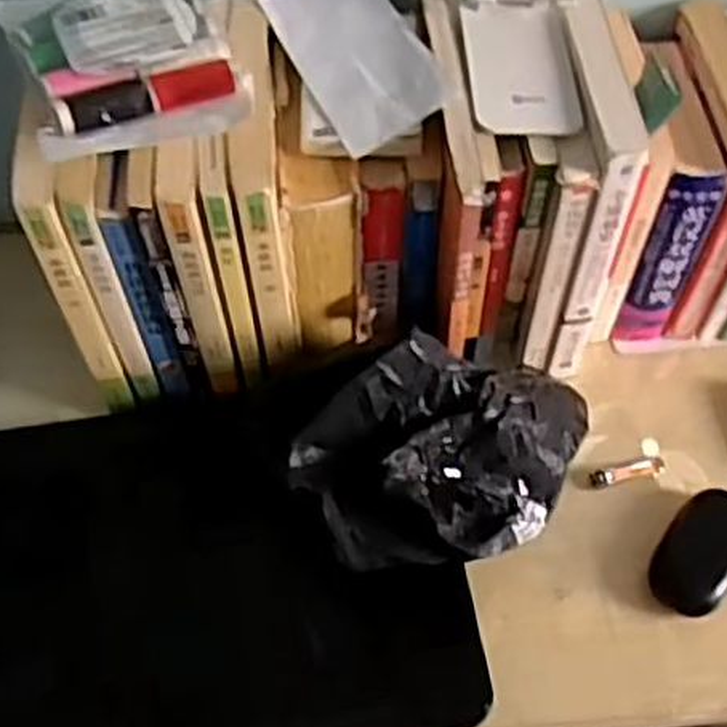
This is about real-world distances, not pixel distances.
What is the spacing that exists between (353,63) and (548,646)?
395 millimetres

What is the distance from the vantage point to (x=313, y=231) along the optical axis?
1.993 ft

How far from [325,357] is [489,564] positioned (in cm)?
18.6

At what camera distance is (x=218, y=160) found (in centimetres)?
56.4

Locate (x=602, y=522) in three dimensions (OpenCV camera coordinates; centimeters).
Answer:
(17.1, 11.4, 70.1)

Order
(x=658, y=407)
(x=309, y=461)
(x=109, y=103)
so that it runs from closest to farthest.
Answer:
1. (x=109, y=103)
2. (x=309, y=461)
3. (x=658, y=407)

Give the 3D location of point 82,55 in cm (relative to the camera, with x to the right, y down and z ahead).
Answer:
(-15.6, -17.2, 56.7)

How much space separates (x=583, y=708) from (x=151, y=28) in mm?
492

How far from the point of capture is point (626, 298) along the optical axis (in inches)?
28.94

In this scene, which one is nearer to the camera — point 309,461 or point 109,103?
point 109,103

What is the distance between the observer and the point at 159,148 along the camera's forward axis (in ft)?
1.87

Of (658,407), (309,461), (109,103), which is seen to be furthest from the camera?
(658,407)

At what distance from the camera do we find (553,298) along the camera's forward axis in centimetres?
67.6

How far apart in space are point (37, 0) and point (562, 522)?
0.48 metres

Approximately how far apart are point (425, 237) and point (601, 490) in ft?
0.75

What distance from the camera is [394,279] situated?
67.1cm

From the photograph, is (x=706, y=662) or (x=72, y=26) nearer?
(x=72, y=26)

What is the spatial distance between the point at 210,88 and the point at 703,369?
1.441 ft

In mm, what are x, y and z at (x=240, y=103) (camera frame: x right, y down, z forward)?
(-67, -143, 555)

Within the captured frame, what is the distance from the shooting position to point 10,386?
0.76 meters

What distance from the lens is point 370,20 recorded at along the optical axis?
2.039 ft

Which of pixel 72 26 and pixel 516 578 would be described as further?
pixel 516 578

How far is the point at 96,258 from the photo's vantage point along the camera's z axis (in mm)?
591
